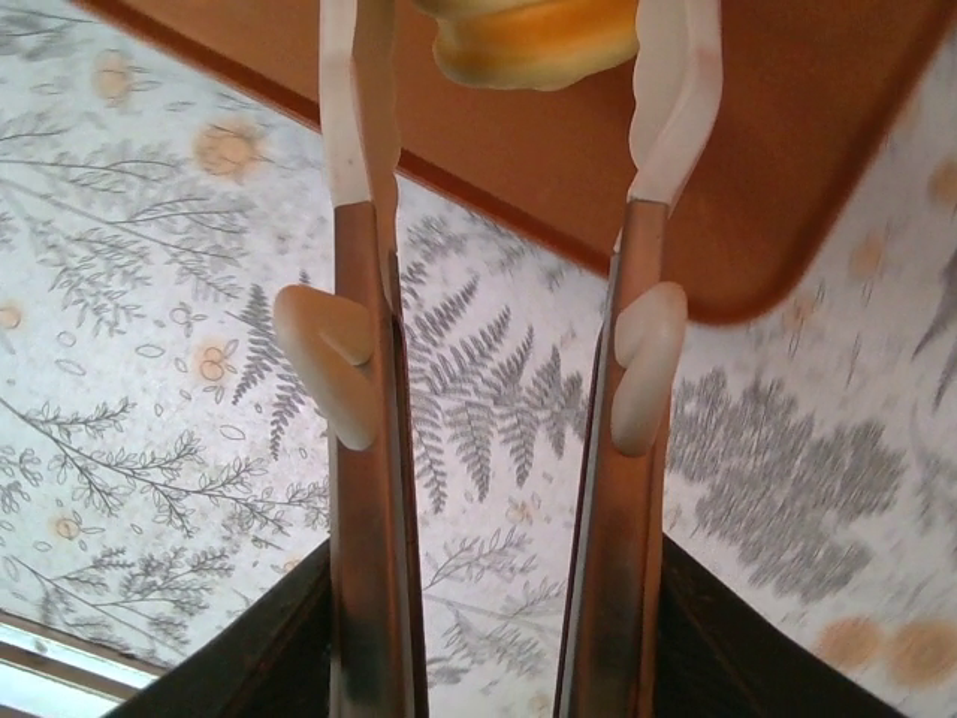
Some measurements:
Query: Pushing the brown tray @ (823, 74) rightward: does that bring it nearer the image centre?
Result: no
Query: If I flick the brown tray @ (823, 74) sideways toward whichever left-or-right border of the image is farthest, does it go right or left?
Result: left
